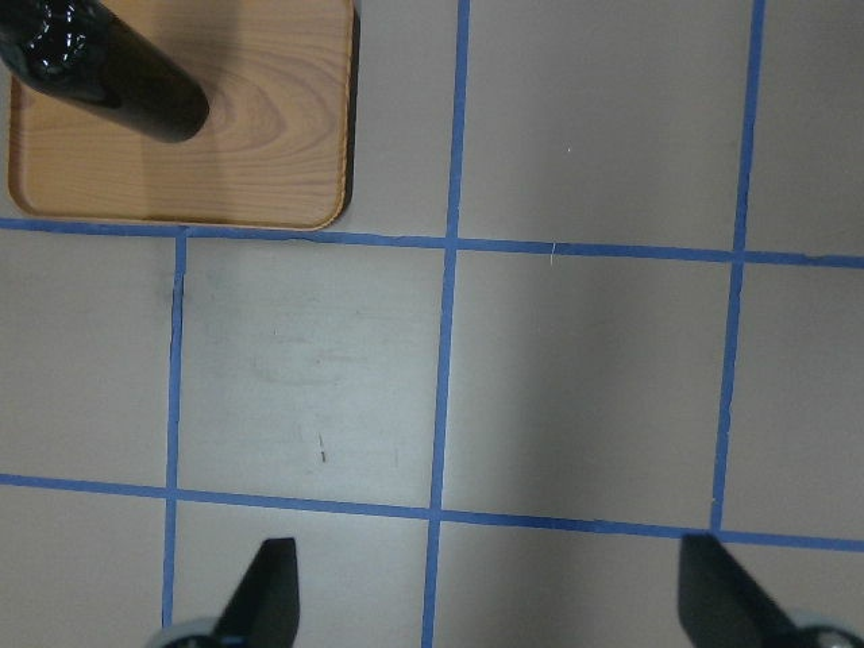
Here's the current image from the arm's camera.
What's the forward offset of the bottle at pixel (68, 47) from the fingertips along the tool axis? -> 24.8 centimeters
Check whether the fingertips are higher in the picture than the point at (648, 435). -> no
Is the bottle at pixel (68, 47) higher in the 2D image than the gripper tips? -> yes
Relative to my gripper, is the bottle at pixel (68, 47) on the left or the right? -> left
